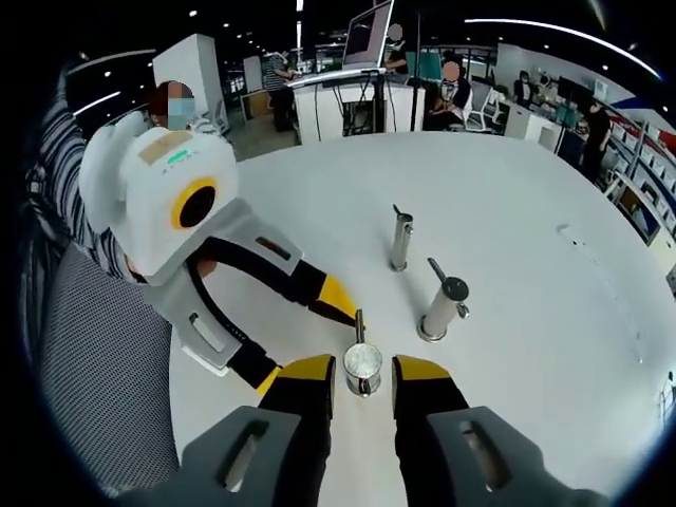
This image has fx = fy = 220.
Which is nearest the camera out of the point at (457,373) and the point at (263,143)?
a. the point at (263,143)
b. the point at (457,373)
b.
How much more depth does the point at (285,153) have than the point at (175,255)?
a. 36.1 centimeters
b. 19.9 centimeters
a.
depth from camera for the point at (217,206)
a. 9.7 centimeters
b. 17.8 centimeters
c. 60.6 centimeters
d. 32.9 centimeters
a.
Give me the depth of the point at (286,186).
a. 34.7 centimeters
b. 18.5 centimeters
c. 9.9 centimeters
a.
Are the camera and the point at (502,205) separated by more than 20 centimeters?
a. Yes
b. No
a.
